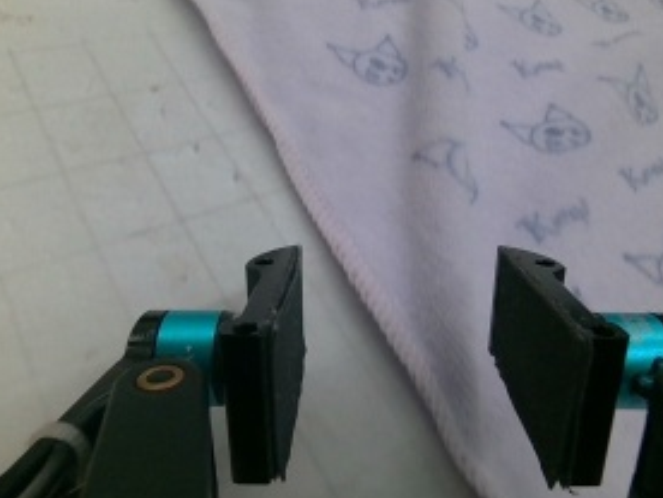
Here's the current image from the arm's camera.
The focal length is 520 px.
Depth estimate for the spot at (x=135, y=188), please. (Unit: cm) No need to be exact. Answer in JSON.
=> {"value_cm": 13}
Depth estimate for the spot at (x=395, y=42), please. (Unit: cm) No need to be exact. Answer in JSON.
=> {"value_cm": 19}
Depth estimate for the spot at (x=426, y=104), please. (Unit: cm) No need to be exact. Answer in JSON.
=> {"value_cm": 18}
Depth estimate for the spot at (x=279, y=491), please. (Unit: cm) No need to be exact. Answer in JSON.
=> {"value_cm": 10}
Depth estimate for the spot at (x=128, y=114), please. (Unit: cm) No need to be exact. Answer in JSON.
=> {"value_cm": 15}
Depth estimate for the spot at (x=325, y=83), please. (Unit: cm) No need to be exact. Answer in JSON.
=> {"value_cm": 17}
